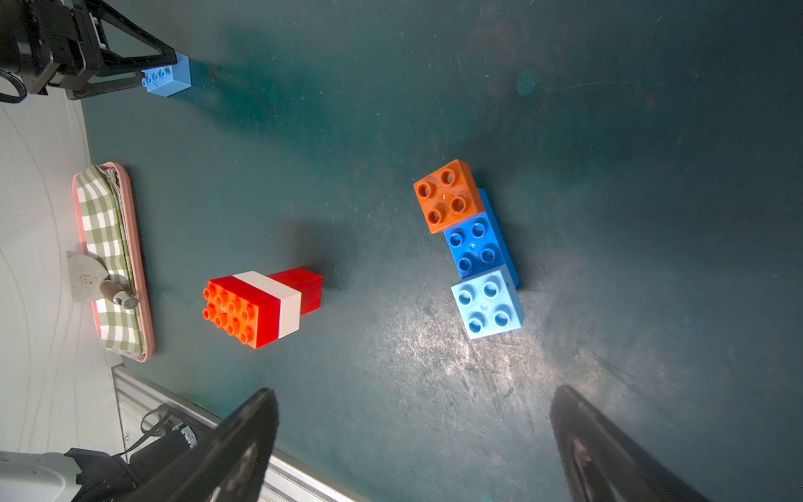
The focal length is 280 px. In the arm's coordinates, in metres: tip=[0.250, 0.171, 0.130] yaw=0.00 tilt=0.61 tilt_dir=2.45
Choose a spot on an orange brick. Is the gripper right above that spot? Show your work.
Orange brick: pixel (447, 194)
Going straight down, the gripper lands at: (470, 329)
Gap right in the picture ≈ -0.016 m
Gap up in the picture ≈ 0.074 m
Picture right, in the arm's axes = (cos(yaw), sin(yaw)) = (cos(0.00), sin(0.00)) = (1.000, 0.000)
Picture up, in the arm's axes = (-sin(yaw), cos(yaw)) = (0.000, 1.000)
Move = gap right * picture right + gap up * picture up = -0.016 * (1.000, 0.000) + 0.074 * (0.000, 1.000) = (-0.016, 0.074) m
Target = tip + move = (0.250, 0.171) + (-0.016, 0.074) = (0.234, 0.245) m
Distance to move = sqrt((-0.016)^2 + 0.074^2) = 0.076 m
Lined up (within 0.02 m)? 0.076 >= 0.02, so no
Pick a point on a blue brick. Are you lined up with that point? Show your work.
Blue brick: pixel (486, 297)
Going straight down, the gripper lands at: (470, 329)
Gap right in the picture ≈ 0.009 m
Gap up in the picture ≈ 0.020 m
Picture right, in the arm's axes = (cos(yaw), sin(yaw)) = (cos(0.00), sin(0.00)) = (1.000, 0.000)
Picture up, in the arm's axes = (-sin(yaw), cos(yaw)) = (0.000, 1.000)
Move = gap right * picture right + gap up * picture up = 0.009 * (1.000, 0.000) + 0.020 * (0.000, 1.000) = (0.009, 0.020) m
Target = tip + move = (0.250, 0.171) + (0.009, 0.020) = (0.259, 0.191) m
Distance to move = sqrt(0.009^2 + 0.020^2) = 0.022 m
Lined up (within 0.02 m)? 0.022 >= 0.02, so no
